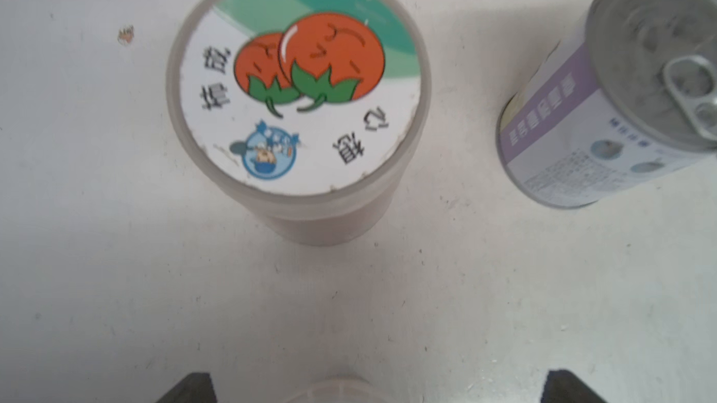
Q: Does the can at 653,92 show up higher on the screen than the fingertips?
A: Yes.
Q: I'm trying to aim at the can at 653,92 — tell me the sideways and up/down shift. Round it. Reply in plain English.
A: Go 11 cm right and 6 cm up.
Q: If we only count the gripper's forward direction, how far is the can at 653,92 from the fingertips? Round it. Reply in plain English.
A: Something like 6 cm.
